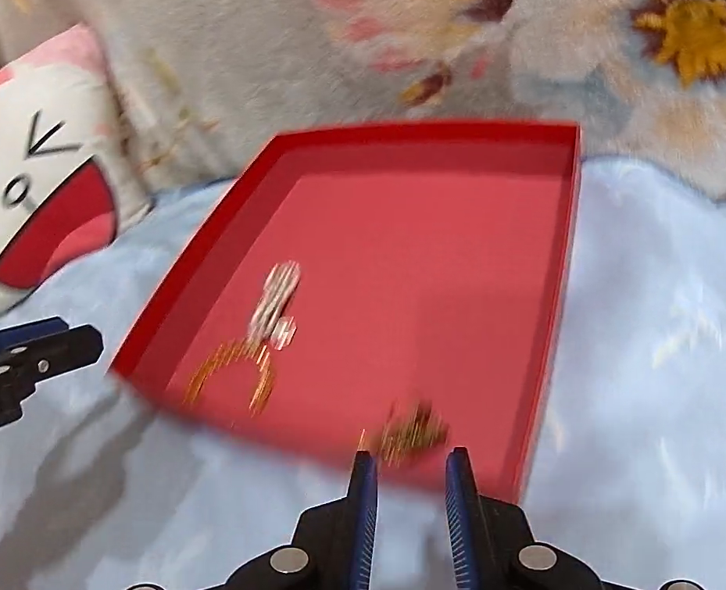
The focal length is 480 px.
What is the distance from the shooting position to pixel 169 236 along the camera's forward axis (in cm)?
45.0

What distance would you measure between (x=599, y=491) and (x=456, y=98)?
0.282 m

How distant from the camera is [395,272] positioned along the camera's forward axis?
1.014ft

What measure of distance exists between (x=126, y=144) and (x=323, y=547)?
0.670 meters

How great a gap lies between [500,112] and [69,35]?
0.592m

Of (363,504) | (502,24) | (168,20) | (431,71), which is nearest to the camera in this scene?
(363,504)

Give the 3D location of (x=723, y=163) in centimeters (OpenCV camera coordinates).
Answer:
(23.3, -9.5, 24.6)

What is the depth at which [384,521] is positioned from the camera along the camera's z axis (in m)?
0.203

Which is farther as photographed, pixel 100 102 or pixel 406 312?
pixel 100 102

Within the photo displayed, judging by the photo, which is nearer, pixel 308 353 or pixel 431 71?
pixel 308 353

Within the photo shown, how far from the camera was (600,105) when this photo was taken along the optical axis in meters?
0.277

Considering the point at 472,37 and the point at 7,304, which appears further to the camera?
the point at 7,304

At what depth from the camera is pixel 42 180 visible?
1.529 ft

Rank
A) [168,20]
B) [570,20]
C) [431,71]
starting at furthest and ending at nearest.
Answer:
[168,20], [431,71], [570,20]

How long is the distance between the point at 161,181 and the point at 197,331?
1.198ft

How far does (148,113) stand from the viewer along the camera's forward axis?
533mm

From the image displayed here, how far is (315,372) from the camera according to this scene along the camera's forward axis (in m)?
0.278

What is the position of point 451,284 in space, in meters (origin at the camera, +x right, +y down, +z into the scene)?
(0.053, -0.007, 0.289)

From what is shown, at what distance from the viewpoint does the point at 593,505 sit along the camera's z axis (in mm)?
179

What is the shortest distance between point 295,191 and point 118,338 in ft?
0.645

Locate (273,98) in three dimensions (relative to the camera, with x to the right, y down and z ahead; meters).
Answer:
(-0.086, -0.186, 0.425)

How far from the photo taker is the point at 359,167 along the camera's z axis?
0.390 meters

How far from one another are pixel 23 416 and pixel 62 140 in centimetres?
33.3
